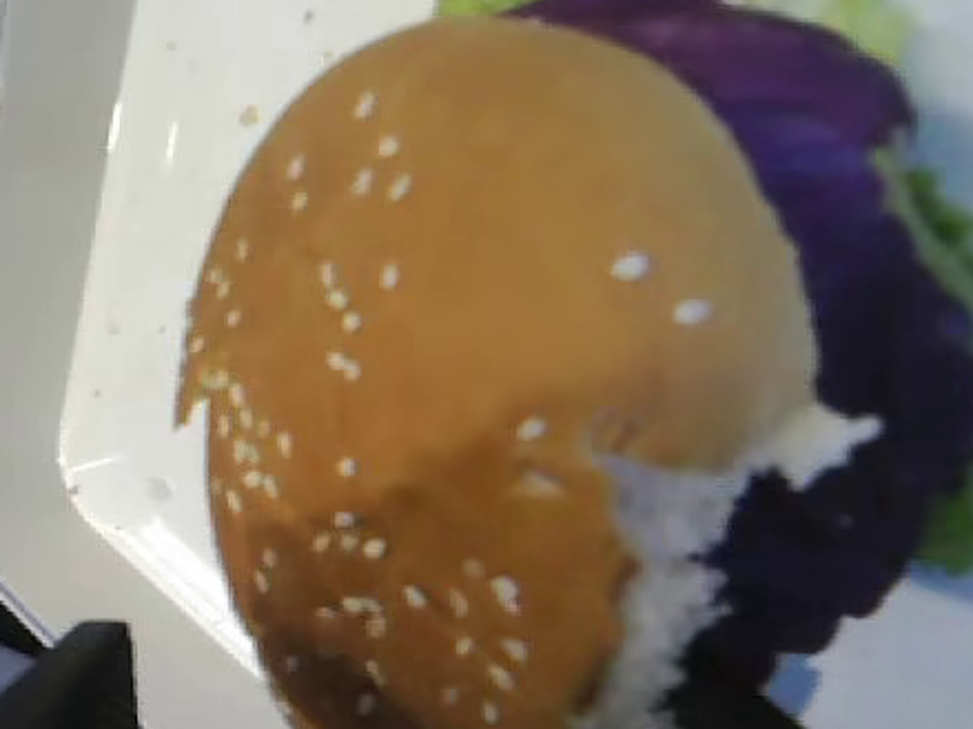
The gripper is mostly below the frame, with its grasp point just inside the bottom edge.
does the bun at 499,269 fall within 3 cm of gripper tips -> no
